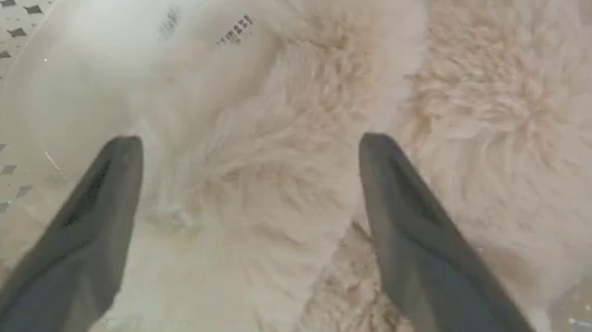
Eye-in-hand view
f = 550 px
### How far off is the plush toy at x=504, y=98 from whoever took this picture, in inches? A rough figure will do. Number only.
5

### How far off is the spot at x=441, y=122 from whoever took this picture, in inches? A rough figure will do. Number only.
5

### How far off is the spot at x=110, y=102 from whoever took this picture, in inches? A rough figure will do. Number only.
10

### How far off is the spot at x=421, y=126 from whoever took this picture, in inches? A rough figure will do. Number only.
5

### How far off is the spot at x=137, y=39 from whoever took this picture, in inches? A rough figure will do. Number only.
10

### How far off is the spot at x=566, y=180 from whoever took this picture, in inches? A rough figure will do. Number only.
5

